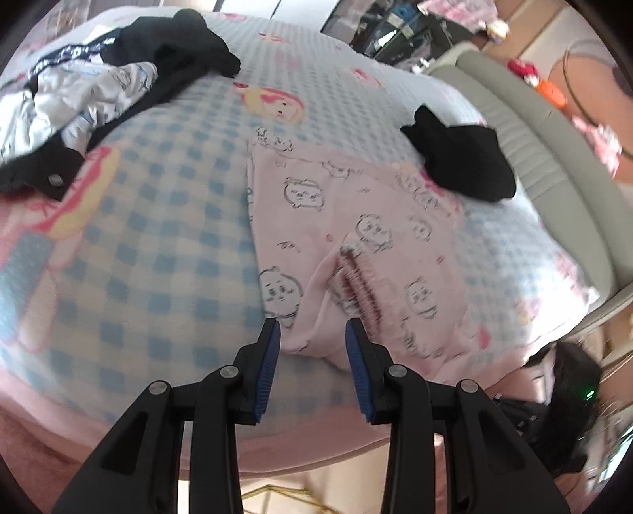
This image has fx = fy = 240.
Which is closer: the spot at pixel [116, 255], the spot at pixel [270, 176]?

the spot at pixel [116, 255]

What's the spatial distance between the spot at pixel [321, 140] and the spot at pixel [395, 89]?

685 mm

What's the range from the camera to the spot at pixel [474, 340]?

247 mm

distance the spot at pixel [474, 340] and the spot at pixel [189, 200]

344 mm

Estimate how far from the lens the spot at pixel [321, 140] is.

312 mm

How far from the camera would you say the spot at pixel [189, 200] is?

169 mm

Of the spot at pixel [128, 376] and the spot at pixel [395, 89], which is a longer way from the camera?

the spot at pixel [395, 89]

